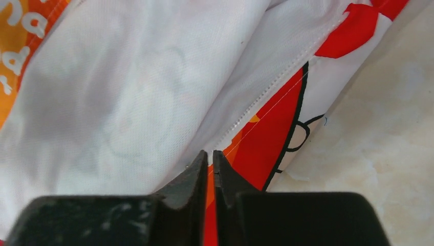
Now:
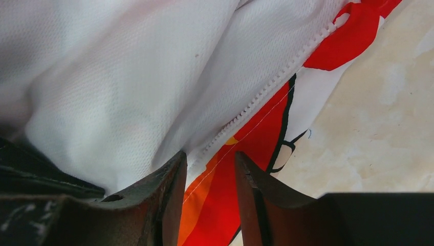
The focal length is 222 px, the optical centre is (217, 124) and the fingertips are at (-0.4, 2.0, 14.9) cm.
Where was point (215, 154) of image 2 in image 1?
[240, 130]
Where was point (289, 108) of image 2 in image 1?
[303, 93]
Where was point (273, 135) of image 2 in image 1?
[288, 114]
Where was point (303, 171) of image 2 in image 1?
[317, 157]
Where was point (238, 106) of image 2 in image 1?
[260, 86]
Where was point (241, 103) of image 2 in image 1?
[264, 84]
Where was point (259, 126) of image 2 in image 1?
[277, 105]
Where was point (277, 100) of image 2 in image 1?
[293, 83]
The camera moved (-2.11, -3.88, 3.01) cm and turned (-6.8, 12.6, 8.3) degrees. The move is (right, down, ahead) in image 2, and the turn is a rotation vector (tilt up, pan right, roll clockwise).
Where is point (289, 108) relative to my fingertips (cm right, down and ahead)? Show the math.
Match in image 1: (303, 93)
Lens distortion: small
Corrected for the turn = (303, 93) rotated by (6.8, -12.6, -8.3) degrees = (245, 60)
Shift in y = 60 − 108 = -48 px
Pixels from centre = 60 − 124 = -64 px
Depth = (focal length × move down − pixels from centre × move ahead) ÷ shift = (222 × (-3.88) − (-64) × 3.01) ÷ (-48) = (-861.36 − (-192.64)) ÷ (-48) = -668.72 ÷ (-48) = 13.9 cm
Right of the camera = (x − centre x) × depth ÷ focal length = (289 − 217) × 13.9 ÷ 222 = 4.5 cm
Down from the camera = (y − centre y) × depth ÷ focal length = (108 − 124) × 13.9 ÷ 222 = -1.0 cm
From the fingertips = (right, down, depth) − fingertips = (4.5, -1.0, 13.9) − (-0.4, 2.0, 14.9) = (4.9, -3.0, -1.0) cm
Is that point where the fingertips would close? no
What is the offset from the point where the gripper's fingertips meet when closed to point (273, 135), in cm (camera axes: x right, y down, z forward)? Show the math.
Match in image 1: (288, 114)
Lens distortion: small
Corrected for the turn = (288, 114) rotated by (6.8, -12.6, -8.3) degrees = (234, 82)
Shift in y = 82 − 135 = -53 px
Pixels from centre = 82 − 124 = -42 px
Depth = (focal length × move down − pixels from centre × move ahead) ÷ shift = (222 × (-3.88) − (-42) × 3.01) ÷ (-53) = (-861.36 − (-126.42)) ÷ (-53) = -734.94 ÷ (-53) = 13.9 cm
Right of the camera = (x − centre x) × depth ÷ focal length = (273 − 217) × 13.9 ÷ 222 = 3.5 cm
Down from the camera = (y − centre y) × depth ÷ focal length = (135 − 124) × 13.9 ÷ 222 = 0.7 cm
From the fingertips = (right, down, depth) − fingertips = (3.5, 0.7, 13.9) − (-0.4, 2.0, 14.9) = (3.9, -1.3, -1.0) cm
Is that point where the fingertips would close? maybe
